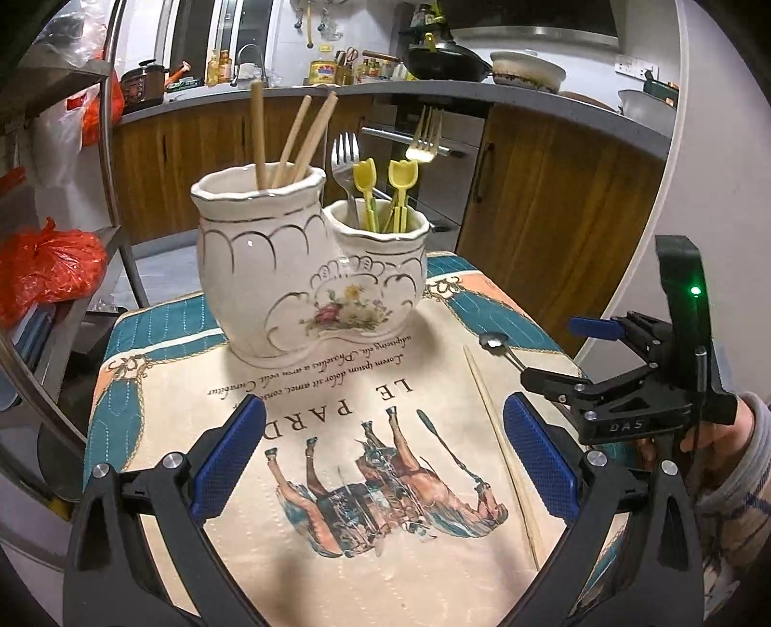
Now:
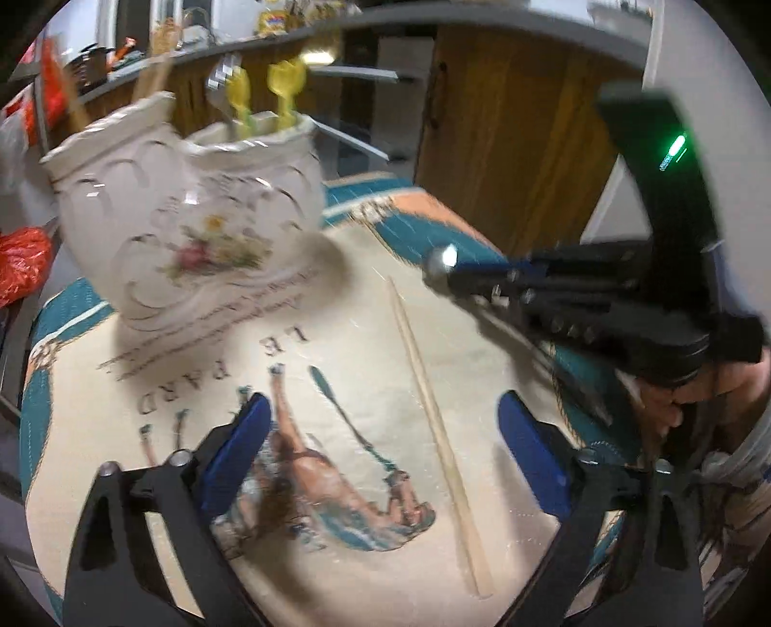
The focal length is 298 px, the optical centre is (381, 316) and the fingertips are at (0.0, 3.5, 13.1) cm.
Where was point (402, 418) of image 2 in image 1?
[483, 447]
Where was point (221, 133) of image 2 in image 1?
[344, 209]
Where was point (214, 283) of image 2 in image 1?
[328, 336]
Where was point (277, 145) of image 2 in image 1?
[410, 240]
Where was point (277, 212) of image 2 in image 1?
[401, 291]
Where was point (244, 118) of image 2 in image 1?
[368, 202]
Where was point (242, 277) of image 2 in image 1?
[355, 334]
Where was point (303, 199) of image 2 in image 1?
[418, 283]
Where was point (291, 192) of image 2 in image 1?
[413, 277]
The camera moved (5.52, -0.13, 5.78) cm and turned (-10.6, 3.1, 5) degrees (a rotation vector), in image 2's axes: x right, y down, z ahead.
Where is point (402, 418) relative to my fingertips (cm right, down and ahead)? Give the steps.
In image 1: (483, 447)
Lens distortion: too large to triangulate
Depth by eye ~ 13.8 cm
Right of the camera ~ 1.0 cm
Down from the camera ~ 4.9 cm
Offset = (right, down, depth) - fingertips = (1.0, 4.9, 13.8) - (0.0, 3.5, 13.1) = (1.0, 1.4, 0.7) cm
If I closed now, would that point be between the fingertips? maybe
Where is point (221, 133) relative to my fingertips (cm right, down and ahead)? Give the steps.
In image 1: (344, 209)
Lens distortion: too large to triangulate
Depth by eye ~ 14.7 cm
Right of the camera ~ -10.5 cm
Down from the camera ~ -12.0 cm
Offset = (right, down, depth) - fingertips = (-10.5, -12.0, 14.7) - (0.0, 3.5, 13.1) = (-10.5, -15.5, 1.6) cm
If I closed now, would that point be between the fingertips? no
